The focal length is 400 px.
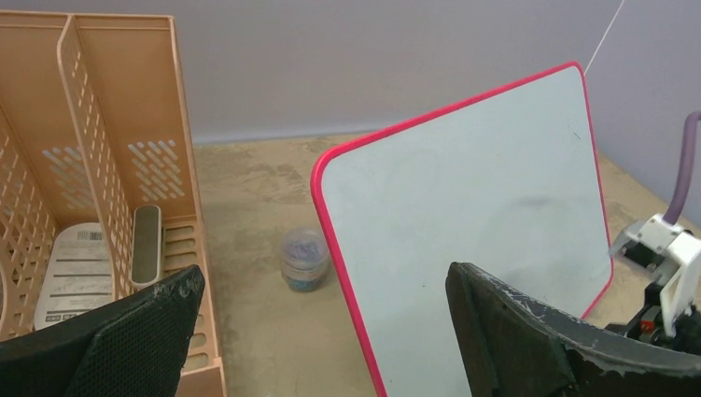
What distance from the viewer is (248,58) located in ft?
2.12

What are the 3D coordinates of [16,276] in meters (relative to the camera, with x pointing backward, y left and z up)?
(-0.367, 0.309, -0.072)

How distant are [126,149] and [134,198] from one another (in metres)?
0.07

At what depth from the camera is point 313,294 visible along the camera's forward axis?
0.49 metres

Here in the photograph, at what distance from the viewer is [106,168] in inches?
15.63

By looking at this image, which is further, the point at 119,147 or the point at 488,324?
the point at 119,147

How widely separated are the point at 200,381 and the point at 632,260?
340mm

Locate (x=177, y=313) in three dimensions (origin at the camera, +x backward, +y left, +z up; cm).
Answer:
(-12.2, 5.3, -3.5)

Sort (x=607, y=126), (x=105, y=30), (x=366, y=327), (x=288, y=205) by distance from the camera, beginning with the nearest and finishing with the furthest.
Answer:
(x=366, y=327) < (x=105, y=30) < (x=288, y=205) < (x=607, y=126)

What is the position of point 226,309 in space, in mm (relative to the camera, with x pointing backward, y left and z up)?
(-457, 142, -127)

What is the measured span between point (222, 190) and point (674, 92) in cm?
84.4

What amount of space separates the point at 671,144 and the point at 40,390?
983mm

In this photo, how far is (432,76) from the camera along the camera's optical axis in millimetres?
788

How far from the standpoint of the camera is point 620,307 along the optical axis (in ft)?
1.76

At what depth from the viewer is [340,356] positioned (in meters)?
0.43

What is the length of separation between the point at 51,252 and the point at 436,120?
43.0cm

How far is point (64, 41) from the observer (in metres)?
0.32

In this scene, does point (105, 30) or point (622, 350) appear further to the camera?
point (105, 30)

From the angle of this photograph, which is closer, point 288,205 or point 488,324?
point 488,324

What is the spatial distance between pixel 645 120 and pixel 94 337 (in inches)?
39.17

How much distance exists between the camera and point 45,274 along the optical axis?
0.42 metres

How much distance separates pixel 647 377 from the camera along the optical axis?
5.3cm

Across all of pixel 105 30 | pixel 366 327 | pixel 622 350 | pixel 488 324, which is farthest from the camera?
pixel 105 30
